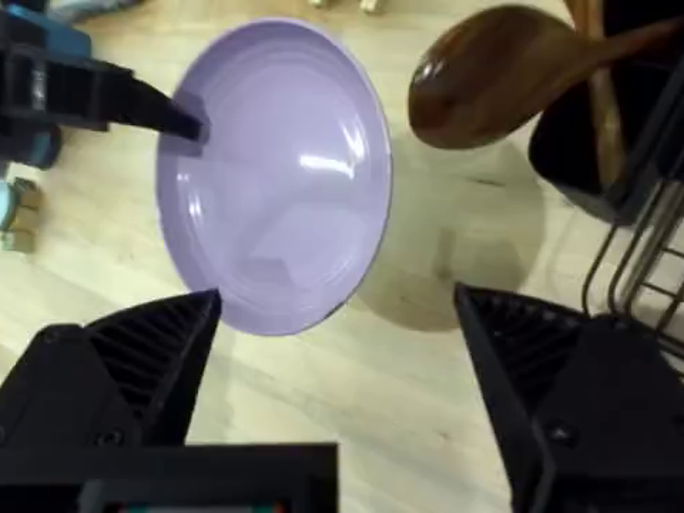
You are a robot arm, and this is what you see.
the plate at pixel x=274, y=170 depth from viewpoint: 30.9 cm
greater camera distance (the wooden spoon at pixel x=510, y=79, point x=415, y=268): Point x=415, y=268
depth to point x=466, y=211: 44.7 cm
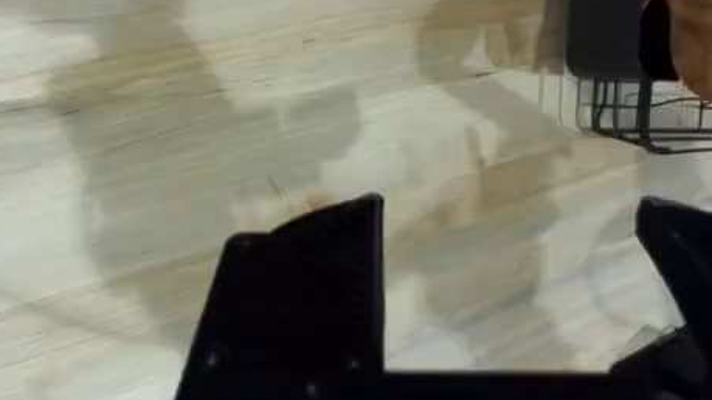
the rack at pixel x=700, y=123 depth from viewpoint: 67.9 cm
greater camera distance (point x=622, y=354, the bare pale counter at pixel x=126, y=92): Point x=622, y=354
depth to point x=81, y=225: 41.9 cm
